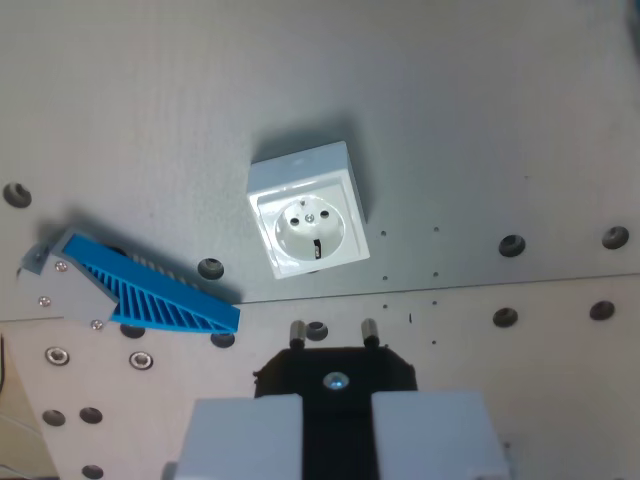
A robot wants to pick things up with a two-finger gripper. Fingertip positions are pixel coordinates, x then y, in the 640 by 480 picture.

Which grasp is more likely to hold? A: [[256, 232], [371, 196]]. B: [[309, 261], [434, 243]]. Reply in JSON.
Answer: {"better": "A", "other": "finger_hits_object"}

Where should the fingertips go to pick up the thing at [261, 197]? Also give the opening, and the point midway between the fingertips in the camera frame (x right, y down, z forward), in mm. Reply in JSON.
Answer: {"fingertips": [[248, 221], [374, 191]], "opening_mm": 82, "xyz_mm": [-8, -25, 380]}

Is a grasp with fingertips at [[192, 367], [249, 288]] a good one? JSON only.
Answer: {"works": false, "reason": "off_balance"}

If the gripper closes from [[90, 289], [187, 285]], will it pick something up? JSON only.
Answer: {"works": false, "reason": "too_narrow"}

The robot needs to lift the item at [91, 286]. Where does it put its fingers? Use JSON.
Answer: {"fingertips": [[108, 329], [162, 244]]}

